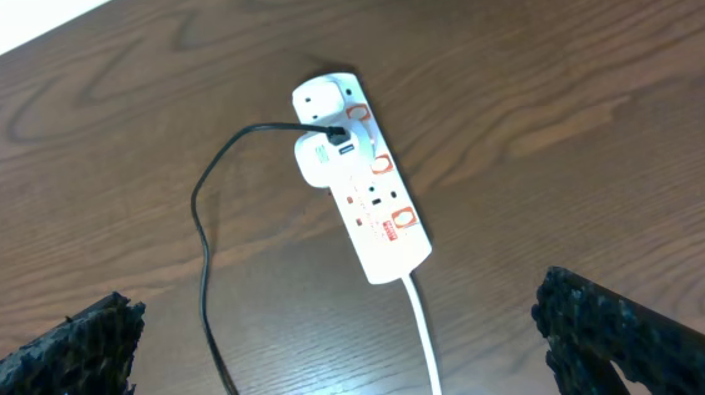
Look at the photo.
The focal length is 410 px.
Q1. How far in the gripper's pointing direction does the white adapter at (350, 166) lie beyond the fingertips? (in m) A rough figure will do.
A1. 0.26 m in the pointing direction.

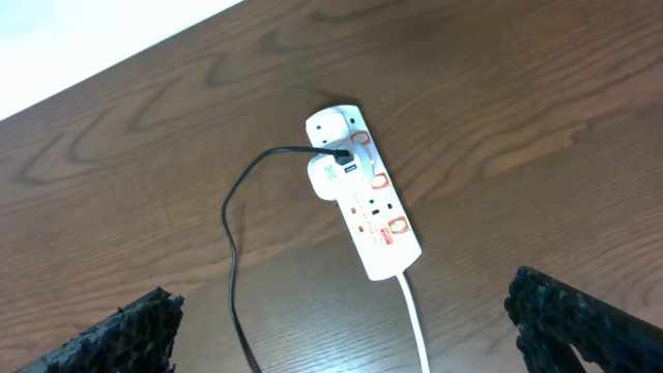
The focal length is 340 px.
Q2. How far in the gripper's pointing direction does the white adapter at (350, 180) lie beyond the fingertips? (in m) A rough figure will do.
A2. 0.26 m in the pointing direction.

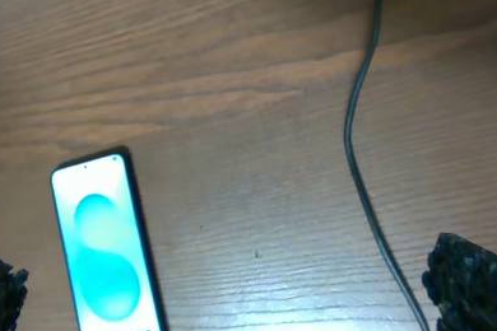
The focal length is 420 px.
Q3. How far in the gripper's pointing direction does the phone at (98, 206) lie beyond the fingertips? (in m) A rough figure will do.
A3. 0.21 m in the pointing direction.

